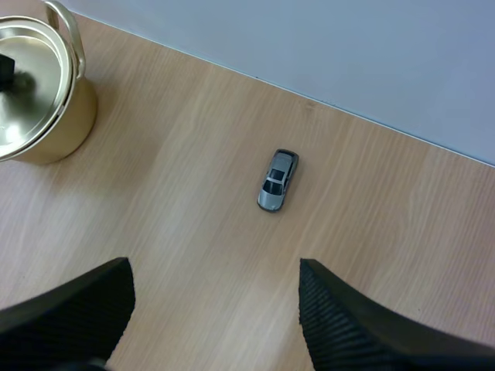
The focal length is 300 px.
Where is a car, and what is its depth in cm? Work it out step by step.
Location: (284, 161)
Endpoints: (266, 210), (288, 150)
Apparent size = √((288 − 266)² + (210 − 150)²) = 64 px
Actual size ≈ 6.6 cm
Distance from the camera = focal length × actual size / apparent size = 300 × 6.6 / 64 = 30.9 cm
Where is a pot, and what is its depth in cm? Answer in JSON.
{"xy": [47, 94], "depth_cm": 30.5}
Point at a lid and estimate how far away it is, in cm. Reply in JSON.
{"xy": [35, 59], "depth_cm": 31.5}
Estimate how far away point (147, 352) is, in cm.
30.4
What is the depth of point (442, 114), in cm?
25.3
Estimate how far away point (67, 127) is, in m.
0.317
